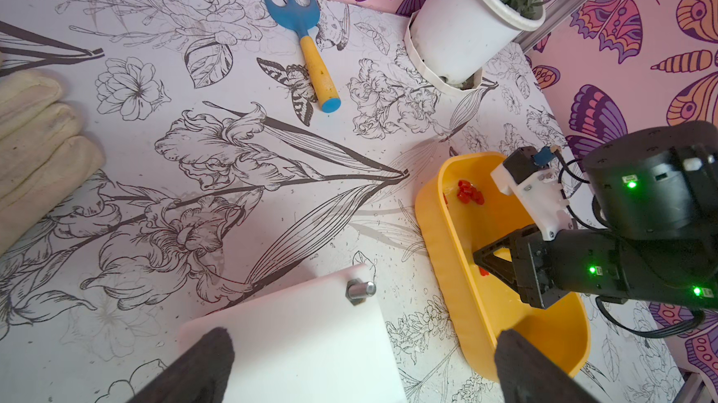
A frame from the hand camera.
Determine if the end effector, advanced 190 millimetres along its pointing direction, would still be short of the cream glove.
No.
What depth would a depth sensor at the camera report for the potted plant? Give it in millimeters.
352
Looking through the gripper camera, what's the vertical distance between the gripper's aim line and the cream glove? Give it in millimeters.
up: 14
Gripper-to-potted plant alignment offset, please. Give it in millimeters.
right: 152 / up: 128
